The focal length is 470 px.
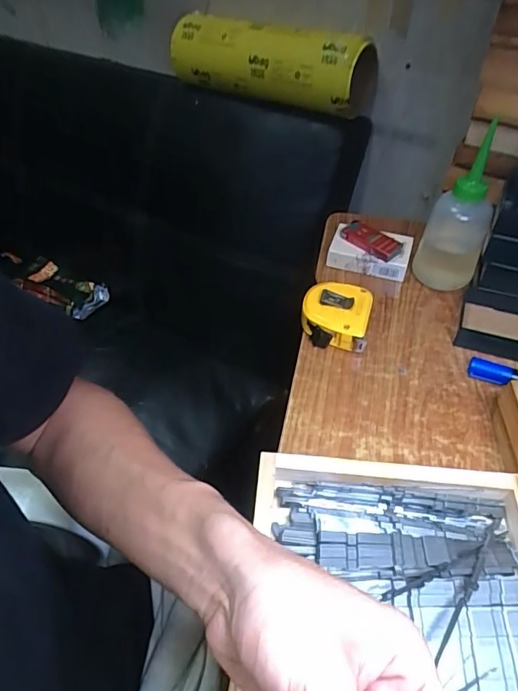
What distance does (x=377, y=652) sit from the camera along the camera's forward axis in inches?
8.05

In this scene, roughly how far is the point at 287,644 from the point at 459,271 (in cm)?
43.1

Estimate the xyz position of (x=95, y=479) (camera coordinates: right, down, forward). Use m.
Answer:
(-0.105, 0.086, 0.297)

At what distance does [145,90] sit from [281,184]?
0.35 metres

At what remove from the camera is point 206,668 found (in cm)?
45.0

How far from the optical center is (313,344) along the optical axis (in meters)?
0.47

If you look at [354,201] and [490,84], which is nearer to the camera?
[490,84]

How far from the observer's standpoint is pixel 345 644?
0.20m

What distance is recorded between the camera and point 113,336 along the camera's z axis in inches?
46.00

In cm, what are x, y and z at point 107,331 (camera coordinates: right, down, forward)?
(-37.5, -3.5, 116.3)

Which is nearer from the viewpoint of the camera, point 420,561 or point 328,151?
point 420,561

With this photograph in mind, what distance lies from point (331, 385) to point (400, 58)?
52.9 centimetres

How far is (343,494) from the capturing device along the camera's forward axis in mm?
351

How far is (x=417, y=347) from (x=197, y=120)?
62.4 centimetres

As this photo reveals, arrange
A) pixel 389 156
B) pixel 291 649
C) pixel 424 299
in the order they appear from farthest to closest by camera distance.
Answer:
pixel 389 156, pixel 424 299, pixel 291 649

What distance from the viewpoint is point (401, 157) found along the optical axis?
28.87 inches

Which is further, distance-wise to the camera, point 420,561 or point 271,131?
point 271,131

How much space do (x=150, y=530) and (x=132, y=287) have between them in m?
0.90

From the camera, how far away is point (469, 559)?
1.029ft

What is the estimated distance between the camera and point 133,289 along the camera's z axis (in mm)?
1101

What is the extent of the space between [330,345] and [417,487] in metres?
0.17

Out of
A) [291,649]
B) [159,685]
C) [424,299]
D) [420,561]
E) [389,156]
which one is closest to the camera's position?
[291,649]

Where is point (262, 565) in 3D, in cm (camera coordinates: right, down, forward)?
(0.2, 10.4, 21.8)
